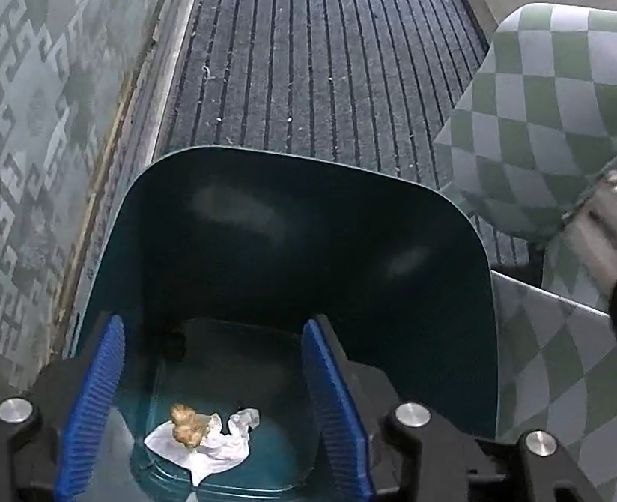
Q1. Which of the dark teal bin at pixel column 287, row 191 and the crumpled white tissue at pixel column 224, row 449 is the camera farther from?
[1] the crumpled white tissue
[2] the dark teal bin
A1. 1

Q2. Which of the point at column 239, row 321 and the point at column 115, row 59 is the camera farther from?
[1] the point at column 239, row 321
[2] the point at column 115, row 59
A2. 1

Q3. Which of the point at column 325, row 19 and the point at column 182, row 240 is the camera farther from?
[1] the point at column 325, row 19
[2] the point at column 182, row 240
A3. 1

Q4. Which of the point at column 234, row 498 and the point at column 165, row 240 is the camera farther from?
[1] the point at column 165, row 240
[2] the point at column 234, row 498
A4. 2

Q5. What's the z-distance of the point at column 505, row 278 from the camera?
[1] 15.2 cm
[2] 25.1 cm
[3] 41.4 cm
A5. 2

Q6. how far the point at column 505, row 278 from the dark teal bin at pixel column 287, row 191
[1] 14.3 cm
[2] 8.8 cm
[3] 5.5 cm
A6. 1

